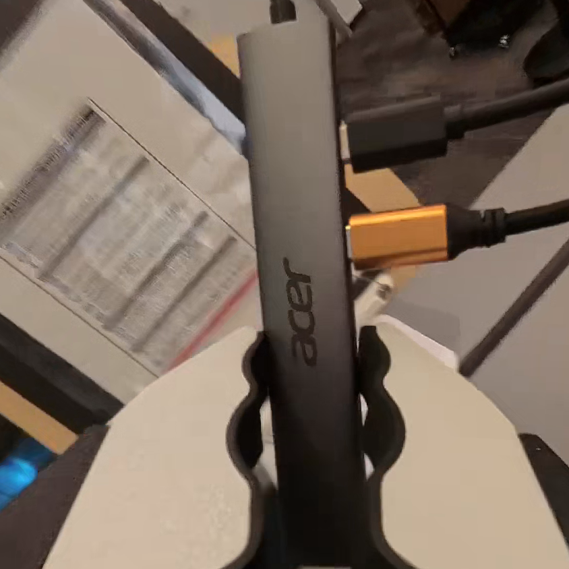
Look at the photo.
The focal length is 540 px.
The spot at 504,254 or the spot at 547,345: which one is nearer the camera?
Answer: the spot at 547,345
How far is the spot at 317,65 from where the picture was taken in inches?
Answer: 4.9 in
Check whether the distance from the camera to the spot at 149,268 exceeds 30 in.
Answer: no
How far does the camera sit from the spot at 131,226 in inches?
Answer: 16.6 in
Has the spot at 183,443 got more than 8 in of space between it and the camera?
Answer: no
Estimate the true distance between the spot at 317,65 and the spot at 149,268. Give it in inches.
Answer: 12.7 in
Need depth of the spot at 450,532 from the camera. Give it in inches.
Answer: 2.7 in
